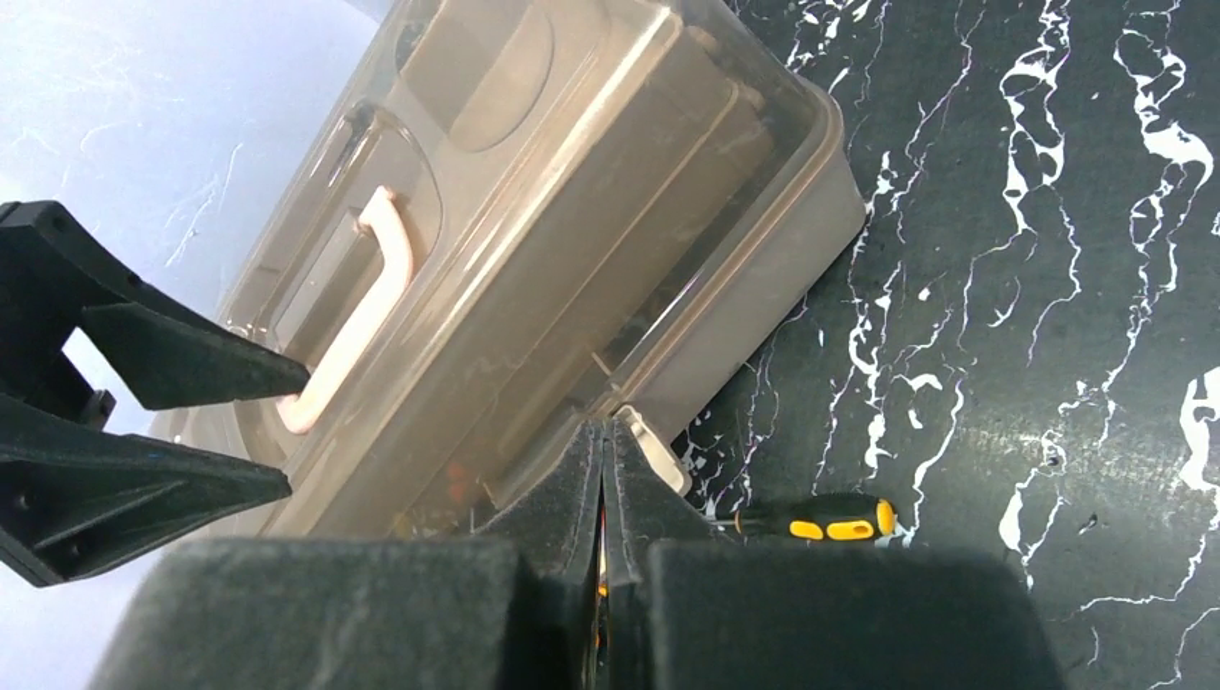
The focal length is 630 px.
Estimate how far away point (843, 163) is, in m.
0.285
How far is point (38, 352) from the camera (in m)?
0.236
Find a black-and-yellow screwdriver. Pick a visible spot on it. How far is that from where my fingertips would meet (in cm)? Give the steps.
Where the fingertips would meet: at (603, 431), depth ≈ 14.9 cm
Black-and-yellow screwdriver: at (832, 516), depth ≈ 31.8 cm
Ahead = object depth − fingertip depth = 31.8 − 14.9 = 16.9 cm
Right of the fingertips ≈ 11.5 cm
Down from the fingertips ≈ 6.6 cm
Distance = √(ahead² + right² + down²) = √(16.9² + 11.5² + 6.6²) = 21.5 cm
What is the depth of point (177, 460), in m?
0.224
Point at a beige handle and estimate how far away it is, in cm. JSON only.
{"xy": [302, 406], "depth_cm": 28.9}
